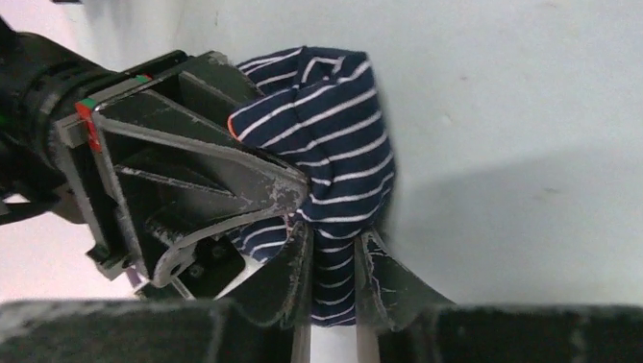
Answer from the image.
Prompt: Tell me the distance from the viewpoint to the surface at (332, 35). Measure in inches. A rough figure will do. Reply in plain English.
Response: The camera sees the surface at (332, 35) at a depth of 5in.

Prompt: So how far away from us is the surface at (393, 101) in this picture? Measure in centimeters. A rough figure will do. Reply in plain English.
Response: The surface at (393, 101) has a depth from the camera of 12cm.

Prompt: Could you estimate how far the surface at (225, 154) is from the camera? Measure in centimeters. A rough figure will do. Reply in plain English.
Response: The surface at (225, 154) lies at roughly 14cm from the camera.

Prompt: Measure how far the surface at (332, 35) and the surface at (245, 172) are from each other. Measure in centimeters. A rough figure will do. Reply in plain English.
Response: A string stretched from the surface at (332, 35) to the surface at (245, 172) would measure 5cm.

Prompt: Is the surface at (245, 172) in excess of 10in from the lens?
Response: no

